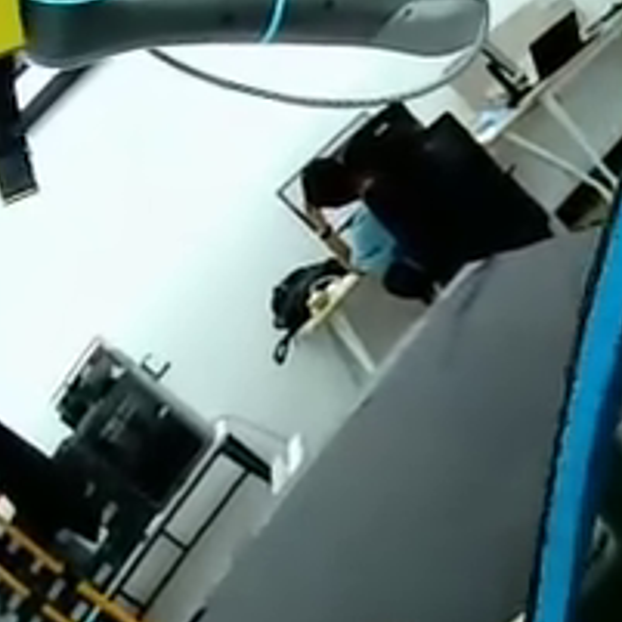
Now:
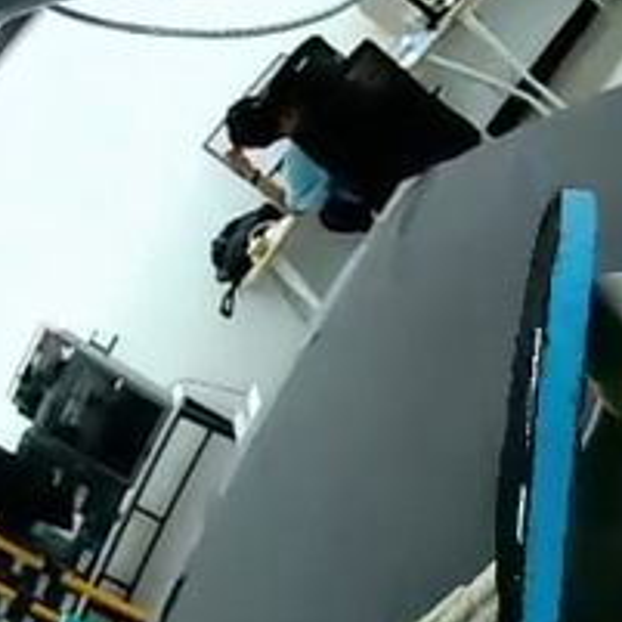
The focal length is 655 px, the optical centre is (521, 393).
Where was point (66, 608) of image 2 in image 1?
[77, 615]
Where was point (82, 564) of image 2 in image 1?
[100, 577]
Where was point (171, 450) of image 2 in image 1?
[206, 483]
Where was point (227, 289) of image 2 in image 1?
[283, 336]
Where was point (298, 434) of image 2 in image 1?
[338, 491]
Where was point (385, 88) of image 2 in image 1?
[460, 161]
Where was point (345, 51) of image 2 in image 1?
[425, 120]
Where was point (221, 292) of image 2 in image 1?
[276, 338]
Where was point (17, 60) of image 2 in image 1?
[103, 80]
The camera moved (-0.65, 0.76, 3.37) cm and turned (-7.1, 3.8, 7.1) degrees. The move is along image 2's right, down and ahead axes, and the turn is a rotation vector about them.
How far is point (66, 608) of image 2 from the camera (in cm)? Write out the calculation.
In image 1: (77, 615)
Lens distortion: too large to triangulate
Depth by eye ~ 209.9 cm
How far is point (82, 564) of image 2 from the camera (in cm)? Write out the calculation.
In image 1: (100, 577)
Lens distortion: too large to triangulate
Depth by eye ~ 209.7 cm
